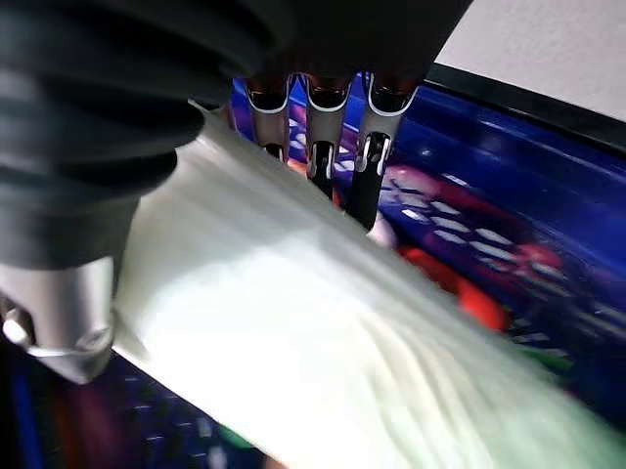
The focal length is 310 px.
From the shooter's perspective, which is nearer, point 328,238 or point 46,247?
point 46,247

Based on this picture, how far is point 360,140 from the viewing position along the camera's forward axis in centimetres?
12.9

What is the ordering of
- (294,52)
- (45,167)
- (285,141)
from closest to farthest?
(45,167) → (294,52) → (285,141)

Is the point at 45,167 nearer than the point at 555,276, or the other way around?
the point at 45,167

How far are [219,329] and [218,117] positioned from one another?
64mm

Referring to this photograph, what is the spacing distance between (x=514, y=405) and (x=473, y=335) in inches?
0.80

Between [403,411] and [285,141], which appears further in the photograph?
[285,141]

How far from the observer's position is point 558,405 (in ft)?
0.29

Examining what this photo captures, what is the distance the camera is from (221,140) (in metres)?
0.09

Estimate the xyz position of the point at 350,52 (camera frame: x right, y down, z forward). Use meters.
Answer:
(0.012, -0.046, 0.073)

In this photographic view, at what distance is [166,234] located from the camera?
78 millimetres

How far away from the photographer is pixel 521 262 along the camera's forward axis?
16.4 cm

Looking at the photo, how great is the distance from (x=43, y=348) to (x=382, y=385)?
7.7cm

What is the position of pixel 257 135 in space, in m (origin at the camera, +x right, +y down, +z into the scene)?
(-0.018, -0.051, 0.138)

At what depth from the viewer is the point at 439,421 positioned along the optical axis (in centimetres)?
7.9

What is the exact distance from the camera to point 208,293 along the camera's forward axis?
78 mm

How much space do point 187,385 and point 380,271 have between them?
0.06m

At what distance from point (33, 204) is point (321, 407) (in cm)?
7.6

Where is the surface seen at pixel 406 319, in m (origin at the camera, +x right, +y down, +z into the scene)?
(0.029, 0.019, 0.083)

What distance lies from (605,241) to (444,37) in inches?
4.76

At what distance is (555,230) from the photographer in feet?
0.46

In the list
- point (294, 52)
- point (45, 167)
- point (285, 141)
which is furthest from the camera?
point (285, 141)

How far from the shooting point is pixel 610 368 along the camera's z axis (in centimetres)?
16.1
